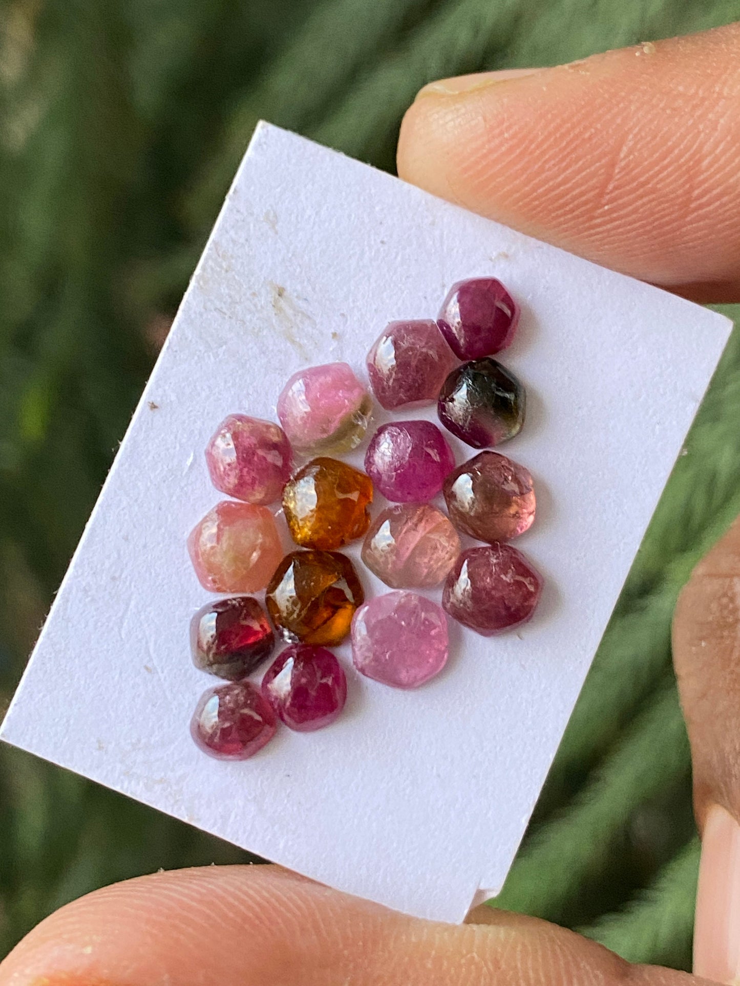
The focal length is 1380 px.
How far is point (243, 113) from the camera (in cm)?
11.5
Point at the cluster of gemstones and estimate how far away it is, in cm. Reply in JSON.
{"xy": [345, 519], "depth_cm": 8.7}
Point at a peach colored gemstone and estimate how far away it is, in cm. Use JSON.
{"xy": [235, 547], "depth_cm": 8.8}
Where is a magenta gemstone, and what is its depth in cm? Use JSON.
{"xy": [491, 589], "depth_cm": 8.7}
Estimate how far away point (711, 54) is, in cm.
9.9
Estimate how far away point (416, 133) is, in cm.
10.2
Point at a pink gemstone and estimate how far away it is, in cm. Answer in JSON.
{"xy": [400, 639], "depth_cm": 8.7}
